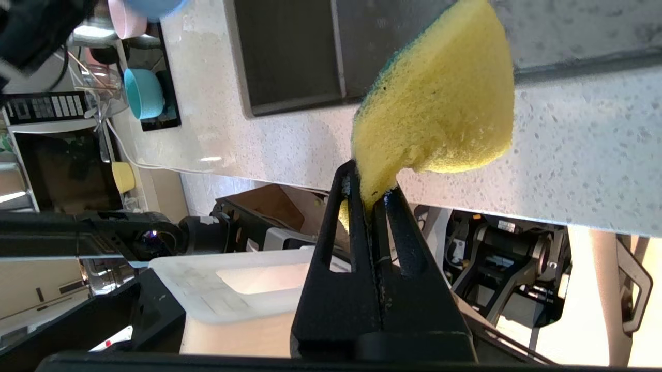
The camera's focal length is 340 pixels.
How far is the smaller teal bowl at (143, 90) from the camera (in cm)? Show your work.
Physical span ≈ 11.8 cm
Edge pixels: (139, 69), (149, 118)
Span in pixels = sqrt((149 - 139)^2 + (118 - 69)^2) = 50 px
Depth = focal length * physical span / span in pixels = 340 * 11.8 / 50 = 80.2 cm
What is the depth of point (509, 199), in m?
0.279
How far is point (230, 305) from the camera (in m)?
0.298
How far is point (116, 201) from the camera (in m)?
1.462
